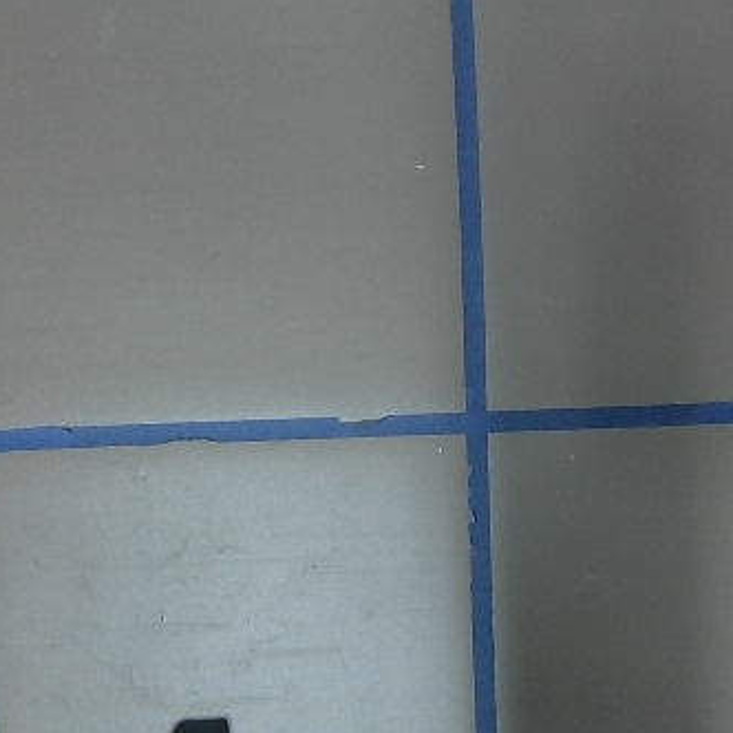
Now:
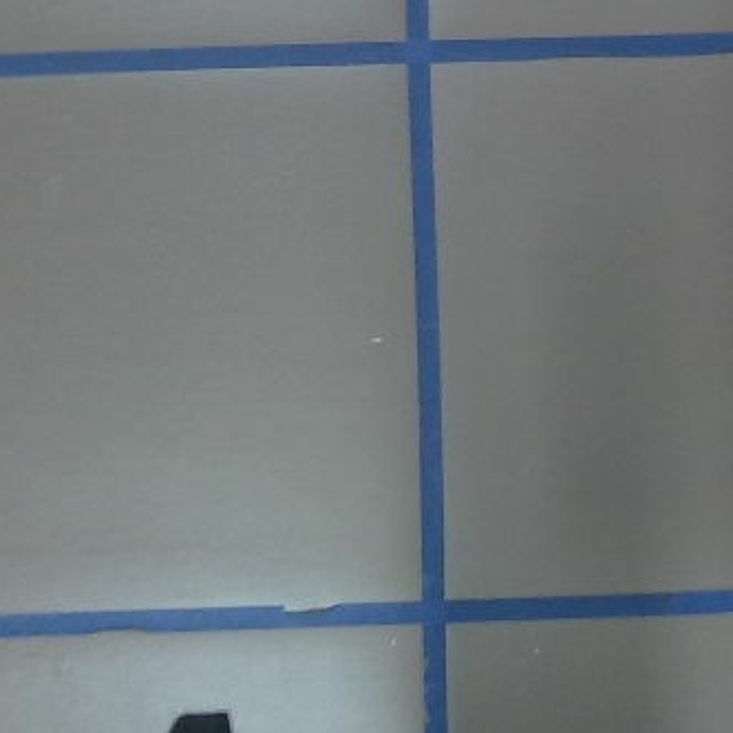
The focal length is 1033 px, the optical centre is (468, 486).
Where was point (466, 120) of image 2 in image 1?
out of view
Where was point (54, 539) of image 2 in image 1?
[126, 357]
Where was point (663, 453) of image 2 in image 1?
[691, 272]
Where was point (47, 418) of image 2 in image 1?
[114, 243]
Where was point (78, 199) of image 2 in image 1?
[134, 30]
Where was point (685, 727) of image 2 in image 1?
[707, 526]
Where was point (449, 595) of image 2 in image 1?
[491, 406]
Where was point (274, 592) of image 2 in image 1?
[330, 405]
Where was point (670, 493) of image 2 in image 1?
[697, 310]
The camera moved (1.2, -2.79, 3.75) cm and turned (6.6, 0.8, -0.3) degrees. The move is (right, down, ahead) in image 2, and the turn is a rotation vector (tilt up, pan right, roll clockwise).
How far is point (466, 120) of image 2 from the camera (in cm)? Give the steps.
Match in image 1: out of view, so can't triangulate
Depth by eye ≈ 43.7 cm
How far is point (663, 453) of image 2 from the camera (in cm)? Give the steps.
Match in image 1: (691, 272)
Lens distortion: small
Without the rotation = (691, 272) rotated by (-6.6, -0.8, 0.3) degrees = (673, 395)
Disparity in y = 395 - 453 = -58 px
Pixels from centre = 395 - 486 = -91 px
Depth = (focal length * move down - pixels from centre * move ahead) / disparity = (1033 * (-2.79) - (-91) * 3.75) / (-58) = (-2882.07 - (-341.25)) / (-58) = -2540.82 / (-58) = 43.8 cm
